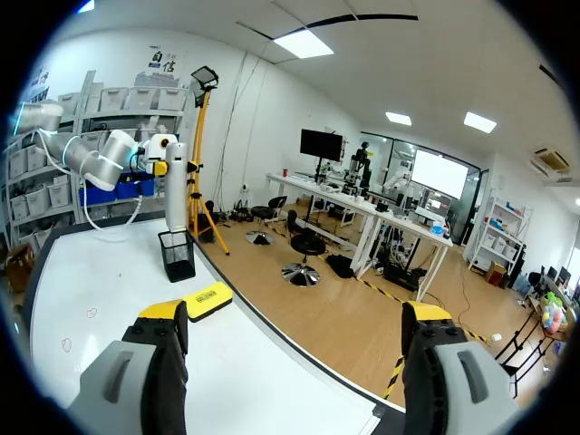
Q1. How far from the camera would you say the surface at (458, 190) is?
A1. 138.0 centimetres

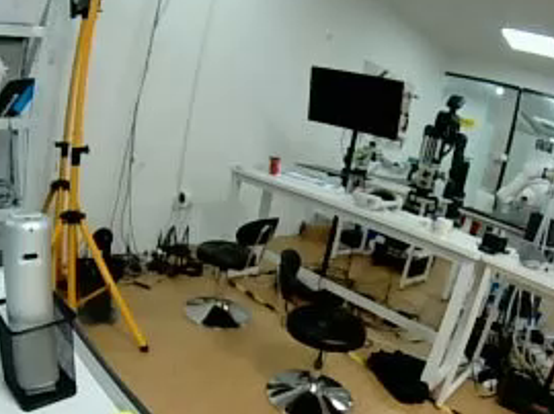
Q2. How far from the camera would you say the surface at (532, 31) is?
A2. 353.8 centimetres

